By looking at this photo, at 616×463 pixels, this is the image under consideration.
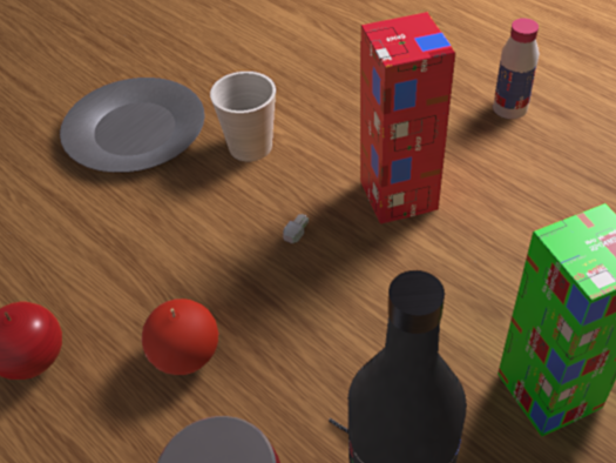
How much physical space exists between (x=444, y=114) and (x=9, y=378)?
472mm

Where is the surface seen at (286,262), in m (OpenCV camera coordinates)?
(-0.022, 0.032, 0.822)

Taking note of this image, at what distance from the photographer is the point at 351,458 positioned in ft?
1.77

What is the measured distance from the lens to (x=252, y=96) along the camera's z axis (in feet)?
3.03

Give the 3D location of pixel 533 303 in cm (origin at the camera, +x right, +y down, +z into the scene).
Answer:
(17.6, 5.6, 61.0)

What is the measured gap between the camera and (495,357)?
734 millimetres

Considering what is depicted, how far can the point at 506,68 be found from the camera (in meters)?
0.91

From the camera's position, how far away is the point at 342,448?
0.68 m

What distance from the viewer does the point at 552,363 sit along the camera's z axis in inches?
24.18

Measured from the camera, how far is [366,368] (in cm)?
49.1

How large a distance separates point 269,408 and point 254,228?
0.22m

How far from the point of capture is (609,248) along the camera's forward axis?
559 mm

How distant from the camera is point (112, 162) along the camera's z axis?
91.9 cm

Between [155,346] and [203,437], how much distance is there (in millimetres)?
179

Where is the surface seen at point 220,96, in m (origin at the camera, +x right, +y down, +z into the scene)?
(-0.101, -0.154, 0.902)
